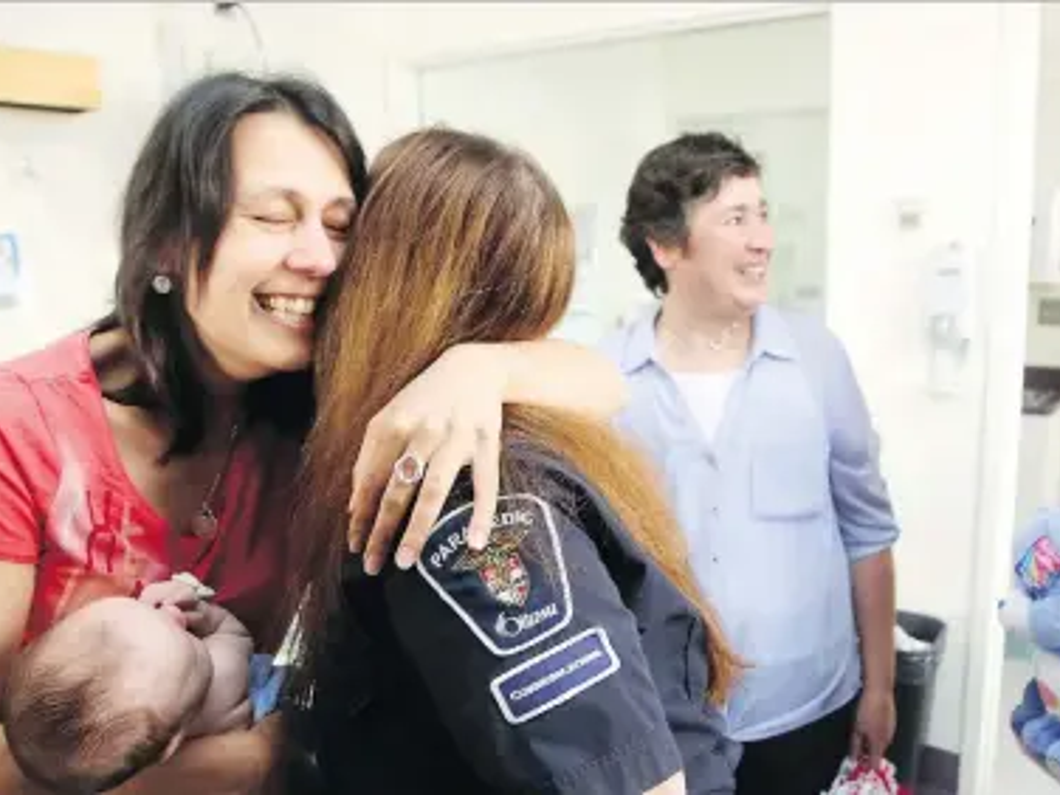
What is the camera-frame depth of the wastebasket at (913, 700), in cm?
195.9
